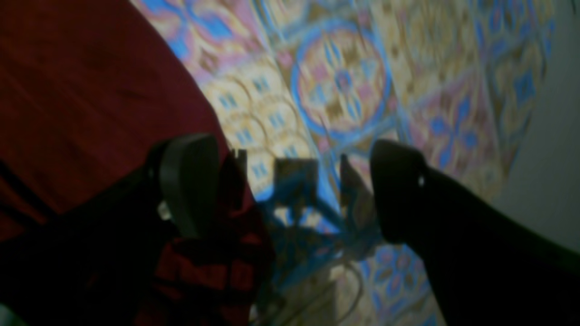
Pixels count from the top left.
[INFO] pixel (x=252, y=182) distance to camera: 7.7 inches
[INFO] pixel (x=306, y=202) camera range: 8.2 inches
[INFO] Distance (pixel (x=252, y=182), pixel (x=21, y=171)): 5.9 inches
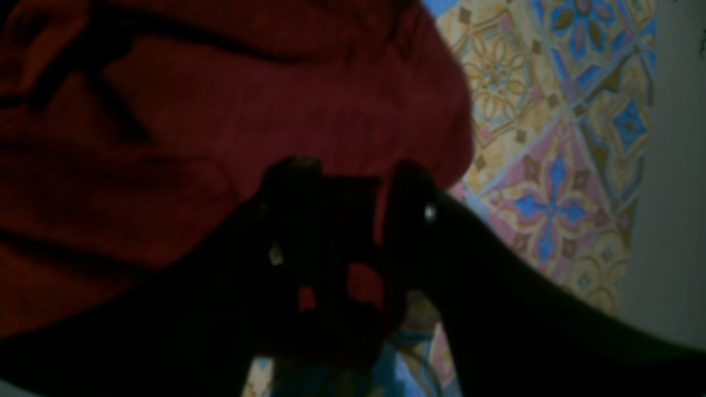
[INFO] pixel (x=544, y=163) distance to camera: 7.1 inches
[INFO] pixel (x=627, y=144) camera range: 8.1 inches
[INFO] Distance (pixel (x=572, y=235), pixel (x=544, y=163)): 2.1 inches
